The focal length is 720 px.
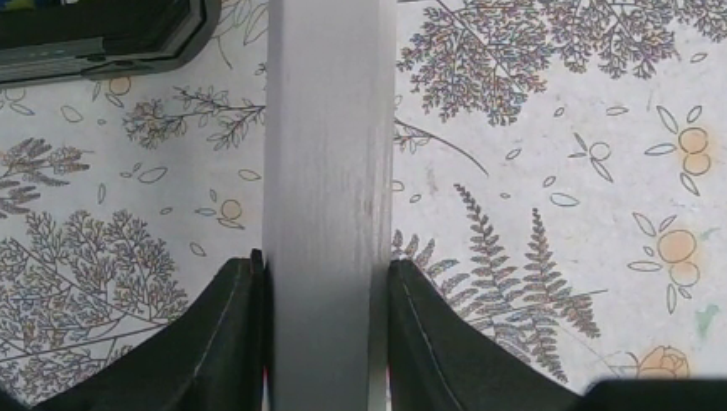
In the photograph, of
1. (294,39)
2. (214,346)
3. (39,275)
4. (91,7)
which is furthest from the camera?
(39,275)

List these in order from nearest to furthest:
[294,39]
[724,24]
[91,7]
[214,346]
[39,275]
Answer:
[214,346] → [294,39] → [91,7] → [724,24] → [39,275]

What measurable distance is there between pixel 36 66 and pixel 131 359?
16.3 cm

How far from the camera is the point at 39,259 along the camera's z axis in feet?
0.879

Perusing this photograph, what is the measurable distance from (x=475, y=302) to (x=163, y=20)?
0.141 metres

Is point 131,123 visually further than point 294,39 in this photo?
Yes

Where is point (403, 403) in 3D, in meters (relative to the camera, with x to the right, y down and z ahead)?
(0.005, 0.027, 0.099)

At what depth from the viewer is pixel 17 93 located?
0.870 feet

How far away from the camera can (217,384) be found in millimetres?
82

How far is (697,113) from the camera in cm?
24.9

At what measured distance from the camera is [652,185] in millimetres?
252

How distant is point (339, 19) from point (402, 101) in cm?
13.2

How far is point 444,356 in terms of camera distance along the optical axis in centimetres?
9.1

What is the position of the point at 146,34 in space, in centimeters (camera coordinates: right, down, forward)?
(-6.4, -5.1, 20.9)

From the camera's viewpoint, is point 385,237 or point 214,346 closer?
point 214,346

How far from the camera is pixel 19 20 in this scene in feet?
0.693

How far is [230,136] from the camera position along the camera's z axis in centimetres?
26.1

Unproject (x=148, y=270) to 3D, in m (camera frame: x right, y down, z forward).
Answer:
(-0.079, 0.024, 0.265)

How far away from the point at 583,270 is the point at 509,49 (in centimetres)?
8.1

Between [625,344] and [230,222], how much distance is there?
0.145 m

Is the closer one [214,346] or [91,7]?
[214,346]

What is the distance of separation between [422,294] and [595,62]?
0.538 feet

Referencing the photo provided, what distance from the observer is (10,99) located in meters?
0.266
